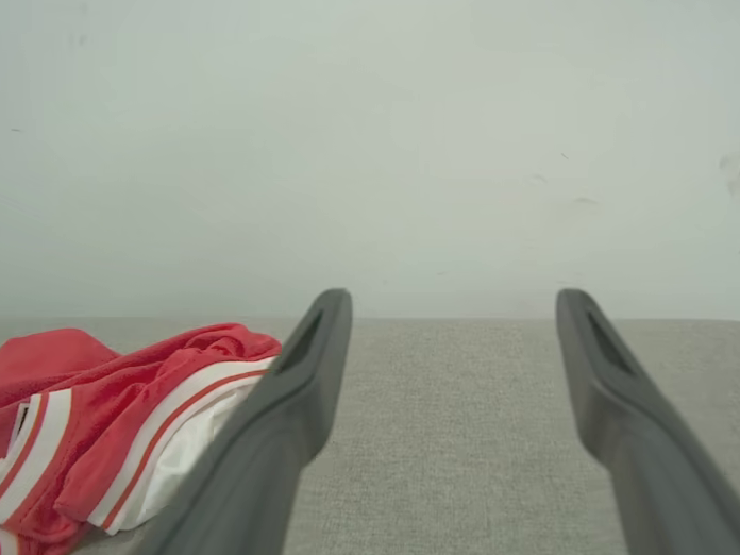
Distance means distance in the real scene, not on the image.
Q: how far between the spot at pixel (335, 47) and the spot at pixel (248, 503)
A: about 0.552 meters
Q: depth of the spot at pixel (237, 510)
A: about 0.069 meters
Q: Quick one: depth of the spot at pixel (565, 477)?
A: about 0.274 meters
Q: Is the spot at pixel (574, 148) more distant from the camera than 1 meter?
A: no
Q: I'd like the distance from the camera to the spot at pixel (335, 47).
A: about 0.550 meters
